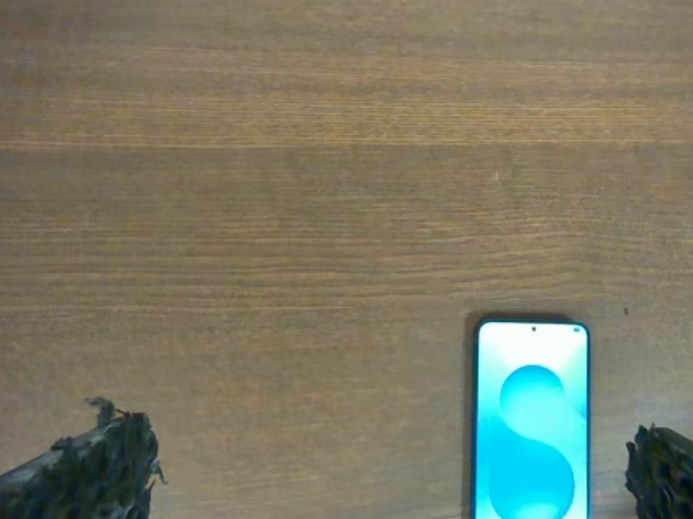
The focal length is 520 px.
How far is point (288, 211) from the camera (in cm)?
33.1
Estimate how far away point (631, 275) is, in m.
0.355
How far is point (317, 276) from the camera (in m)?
0.329
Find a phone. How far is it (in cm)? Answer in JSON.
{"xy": [531, 353], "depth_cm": 33.0}
